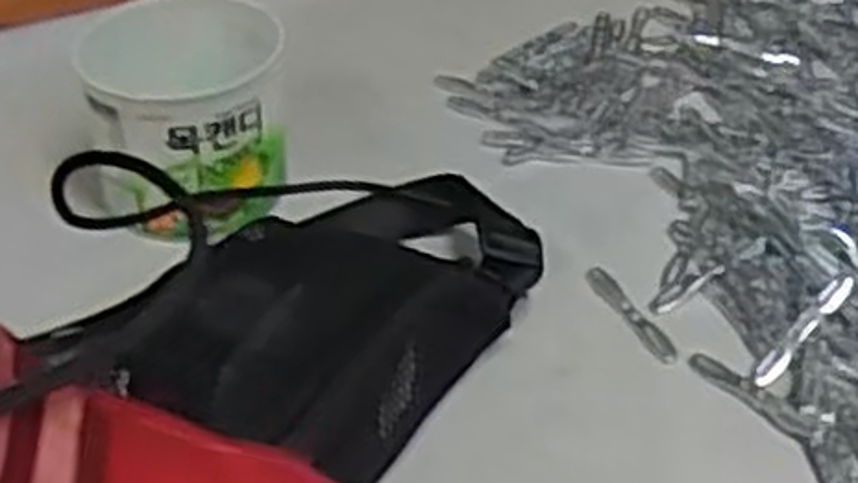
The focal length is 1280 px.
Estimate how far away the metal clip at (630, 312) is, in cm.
60.8
